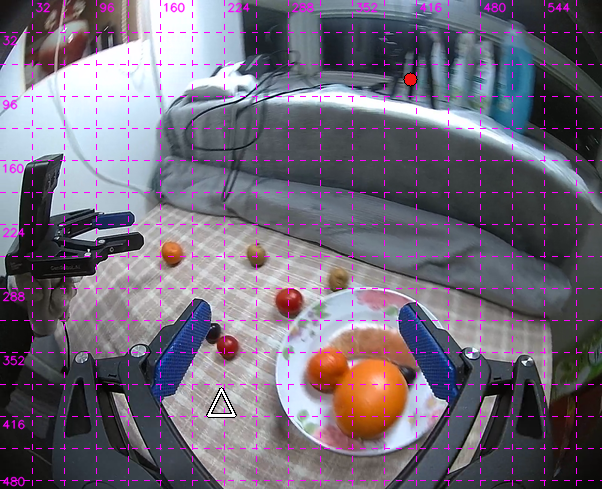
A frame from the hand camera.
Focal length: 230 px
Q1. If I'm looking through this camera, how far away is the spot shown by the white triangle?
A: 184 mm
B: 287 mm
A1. A

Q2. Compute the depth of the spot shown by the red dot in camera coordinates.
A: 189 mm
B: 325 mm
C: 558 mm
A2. B

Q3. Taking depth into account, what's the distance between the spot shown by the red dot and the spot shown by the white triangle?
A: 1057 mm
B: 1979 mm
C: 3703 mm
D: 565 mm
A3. D

